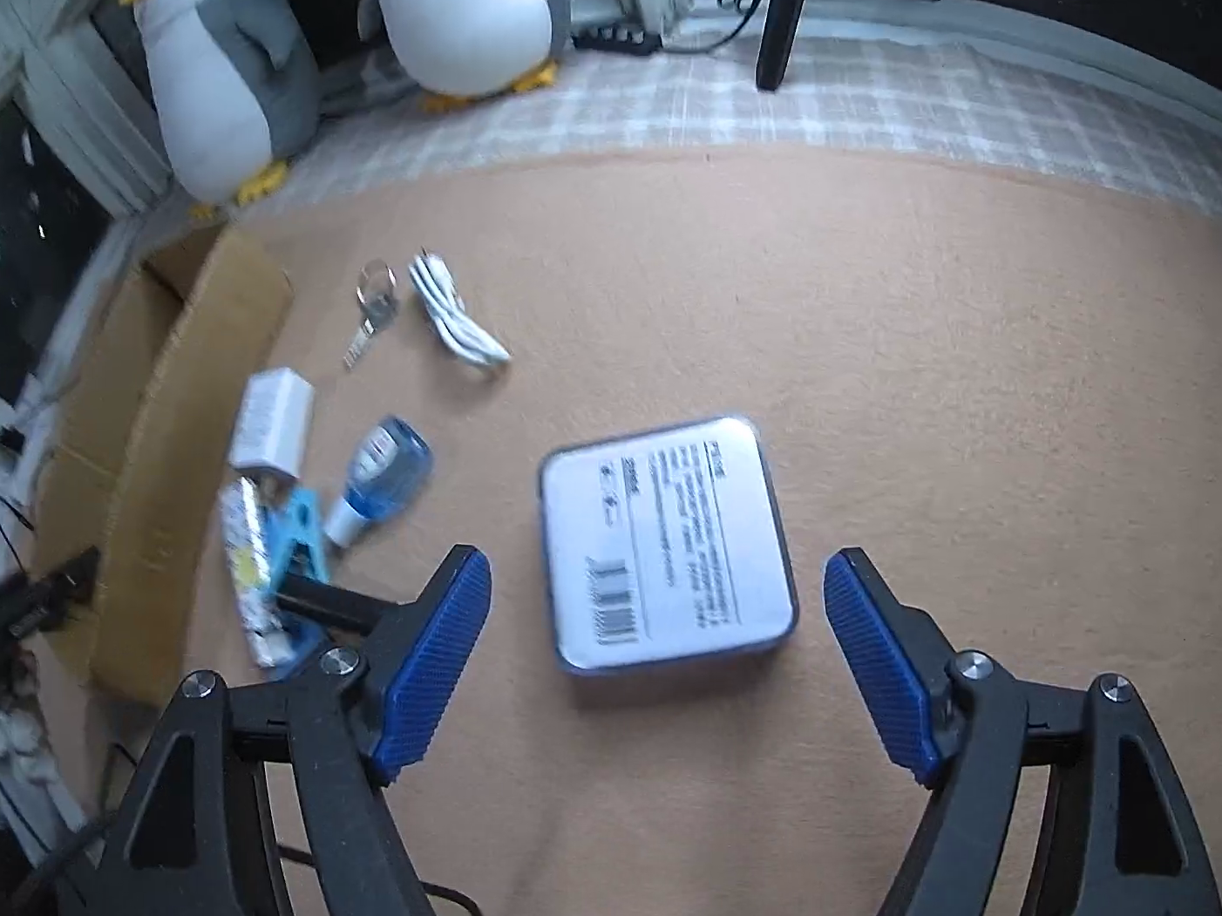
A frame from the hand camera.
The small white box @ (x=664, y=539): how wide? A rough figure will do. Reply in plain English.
I'd say 66 mm.

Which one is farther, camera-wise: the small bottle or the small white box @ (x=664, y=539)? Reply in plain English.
Looks like the small bottle.

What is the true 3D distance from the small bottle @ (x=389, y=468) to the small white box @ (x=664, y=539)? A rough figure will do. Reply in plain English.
It's about 110 mm.

